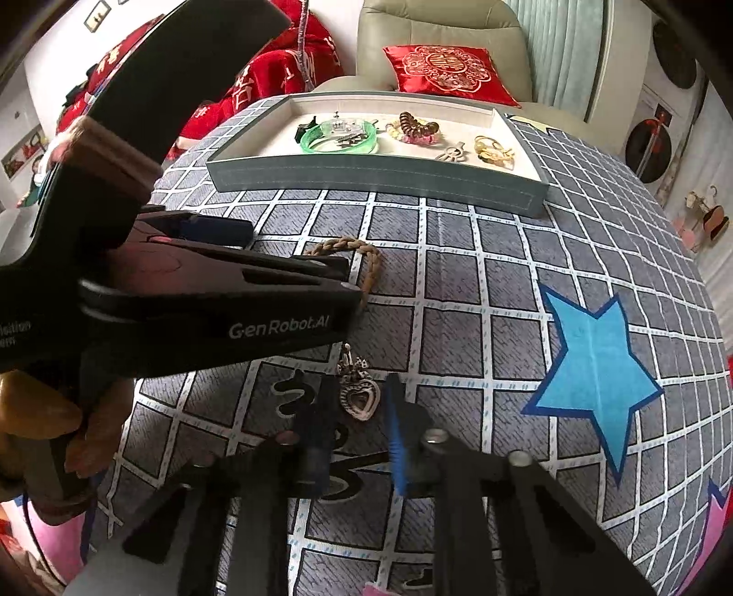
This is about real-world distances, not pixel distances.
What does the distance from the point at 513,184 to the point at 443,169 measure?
0.181 feet

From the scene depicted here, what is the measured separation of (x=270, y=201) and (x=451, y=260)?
0.489ft

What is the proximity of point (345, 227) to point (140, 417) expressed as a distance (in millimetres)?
181

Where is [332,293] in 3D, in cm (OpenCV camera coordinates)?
(-0.8, -0.6, 9.0)

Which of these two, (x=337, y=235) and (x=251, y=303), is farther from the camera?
(x=337, y=235)

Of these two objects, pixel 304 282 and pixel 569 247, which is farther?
pixel 569 247

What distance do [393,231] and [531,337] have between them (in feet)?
0.361

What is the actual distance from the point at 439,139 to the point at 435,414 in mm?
279

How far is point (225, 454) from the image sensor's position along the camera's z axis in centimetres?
11.3

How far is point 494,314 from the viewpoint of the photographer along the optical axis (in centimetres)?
14.6

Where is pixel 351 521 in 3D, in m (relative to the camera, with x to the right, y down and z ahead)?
(-0.003, 0.089, 0.096)

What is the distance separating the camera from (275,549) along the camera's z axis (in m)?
0.040

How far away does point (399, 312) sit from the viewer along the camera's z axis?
150 millimetres

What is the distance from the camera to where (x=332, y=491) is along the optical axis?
0.104 m

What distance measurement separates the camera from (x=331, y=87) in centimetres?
61.0

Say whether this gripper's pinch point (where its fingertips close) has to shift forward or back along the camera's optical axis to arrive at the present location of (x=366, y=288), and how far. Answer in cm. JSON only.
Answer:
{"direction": "forward", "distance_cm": 2.8}

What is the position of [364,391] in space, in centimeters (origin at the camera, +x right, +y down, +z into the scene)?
(0.3, 3.5, 12.5)

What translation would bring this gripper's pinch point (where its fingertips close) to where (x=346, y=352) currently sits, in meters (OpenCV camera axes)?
(-0.007, -0.017, 0.009)

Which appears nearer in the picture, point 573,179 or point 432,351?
point 432,351

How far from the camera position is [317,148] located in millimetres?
250

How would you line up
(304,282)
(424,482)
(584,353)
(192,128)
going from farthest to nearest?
(192,128) → (584,353) → (304,282) → (424,482)

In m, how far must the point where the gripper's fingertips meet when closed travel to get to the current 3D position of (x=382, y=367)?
0.016

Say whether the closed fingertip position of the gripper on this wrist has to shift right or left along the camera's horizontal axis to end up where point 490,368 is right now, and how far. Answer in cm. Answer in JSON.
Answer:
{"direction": "right", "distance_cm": 6.6}

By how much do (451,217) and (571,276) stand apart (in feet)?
0.328

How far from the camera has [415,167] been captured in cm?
18.0

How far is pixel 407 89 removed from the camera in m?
0.672

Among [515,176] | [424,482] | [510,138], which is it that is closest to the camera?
[424,482]
